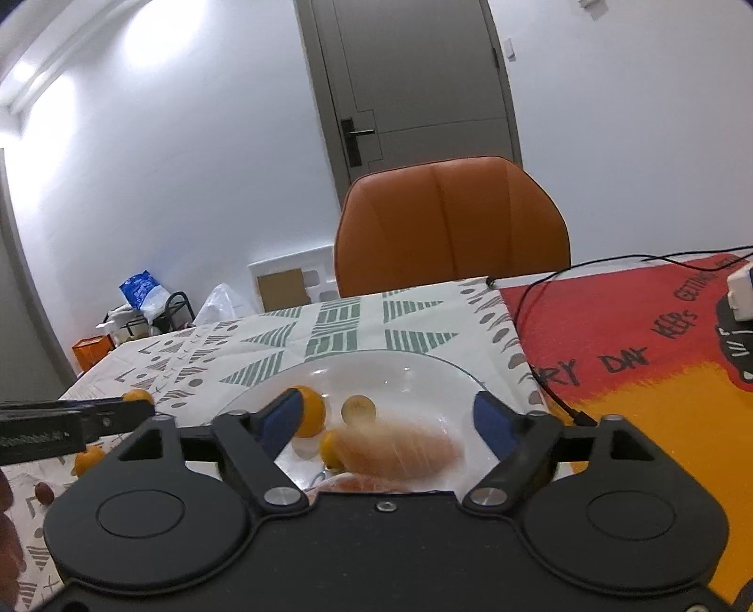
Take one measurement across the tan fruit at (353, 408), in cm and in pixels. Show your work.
Real size: about 2.5 cm
Endpoints: (341, 411), (375, 405)
Apparent size = sqrt((375 - 341)^2 + (411 - 405)^2) = 35 px
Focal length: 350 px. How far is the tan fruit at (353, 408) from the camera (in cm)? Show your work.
Depth = focal length * real size / apparent size = 350 * 2.5 / 35 = 25.0 cm
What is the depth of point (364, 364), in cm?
27.1
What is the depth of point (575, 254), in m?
1.179
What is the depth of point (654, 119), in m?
0.532
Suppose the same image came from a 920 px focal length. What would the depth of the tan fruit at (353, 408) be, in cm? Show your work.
Depth = focal length * real size / apparent size = 920 * 2.5 / 35 = 65.7 cm
